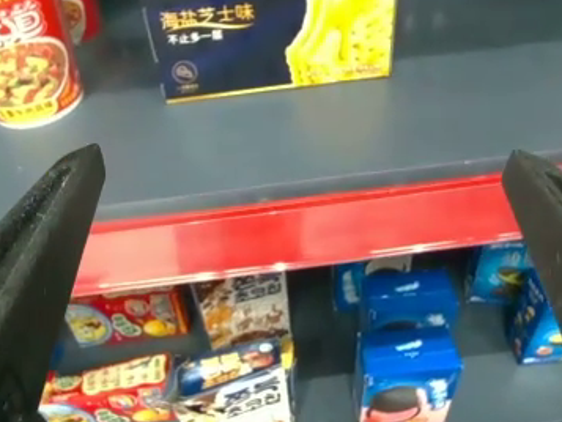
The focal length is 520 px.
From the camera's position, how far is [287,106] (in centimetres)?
34.4

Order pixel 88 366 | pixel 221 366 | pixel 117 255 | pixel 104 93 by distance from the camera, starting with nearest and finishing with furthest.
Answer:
pixel 117 255 → pixel 104 93 → pixel 221 366 → pixel 88 366

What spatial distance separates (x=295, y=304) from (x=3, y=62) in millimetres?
502

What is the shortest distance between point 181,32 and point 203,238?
133 millimetres

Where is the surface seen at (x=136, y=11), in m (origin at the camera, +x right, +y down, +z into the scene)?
(-0.133, -0.183, 0.468)

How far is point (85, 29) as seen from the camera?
0.425m

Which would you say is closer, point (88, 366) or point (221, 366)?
point (221, 366)

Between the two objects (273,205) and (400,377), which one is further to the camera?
(400,377)

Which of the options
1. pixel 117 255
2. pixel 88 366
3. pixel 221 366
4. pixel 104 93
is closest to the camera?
pixel 117 255

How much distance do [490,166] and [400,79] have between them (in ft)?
0.326

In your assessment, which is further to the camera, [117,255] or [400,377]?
[400,377]

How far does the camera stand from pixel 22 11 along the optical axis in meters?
0.291

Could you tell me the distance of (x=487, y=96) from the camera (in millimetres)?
345

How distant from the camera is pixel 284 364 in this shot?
494 millimetres

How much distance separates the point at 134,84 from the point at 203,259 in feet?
0.526

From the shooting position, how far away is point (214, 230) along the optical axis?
283 millimetres

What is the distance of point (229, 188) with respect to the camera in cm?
28.9

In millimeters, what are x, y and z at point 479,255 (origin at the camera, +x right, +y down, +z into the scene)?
(252, 57, 672)

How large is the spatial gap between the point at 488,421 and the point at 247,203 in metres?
0.470

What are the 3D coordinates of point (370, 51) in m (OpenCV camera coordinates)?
(0.061, -0.108, 0.349)

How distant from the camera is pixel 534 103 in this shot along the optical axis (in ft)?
1.111

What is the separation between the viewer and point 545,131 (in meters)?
0.318

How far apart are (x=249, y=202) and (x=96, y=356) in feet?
1.479
